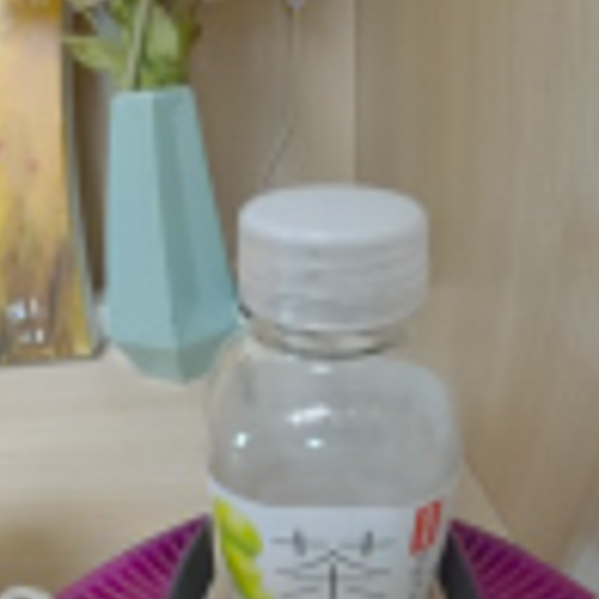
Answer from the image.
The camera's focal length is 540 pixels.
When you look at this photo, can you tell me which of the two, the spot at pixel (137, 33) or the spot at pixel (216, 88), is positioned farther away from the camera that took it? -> spot at pixel (216, 88)
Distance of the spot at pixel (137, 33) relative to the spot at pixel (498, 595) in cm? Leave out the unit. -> 32
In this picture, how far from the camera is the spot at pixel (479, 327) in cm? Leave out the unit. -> 26
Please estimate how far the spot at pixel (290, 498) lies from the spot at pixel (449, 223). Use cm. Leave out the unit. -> 22
